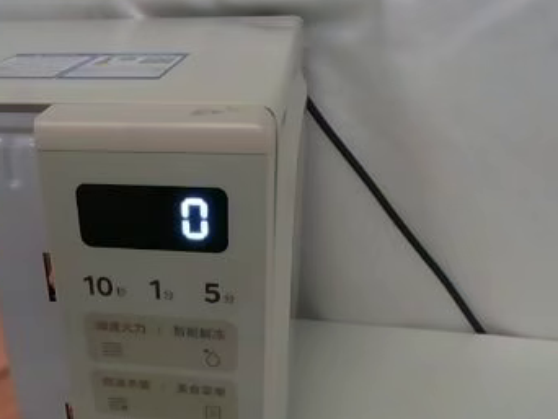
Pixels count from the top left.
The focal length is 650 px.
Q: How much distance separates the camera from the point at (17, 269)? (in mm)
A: About 229 millimeters.
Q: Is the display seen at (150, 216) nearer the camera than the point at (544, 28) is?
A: Yes.
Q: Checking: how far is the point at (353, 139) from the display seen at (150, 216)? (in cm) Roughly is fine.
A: About 31 centimeters.
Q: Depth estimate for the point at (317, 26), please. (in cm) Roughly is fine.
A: About 47 centimeters.
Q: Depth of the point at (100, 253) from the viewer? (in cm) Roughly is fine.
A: About 22 centimeters.
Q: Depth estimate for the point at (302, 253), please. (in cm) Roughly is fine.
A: About 55 centimeters.
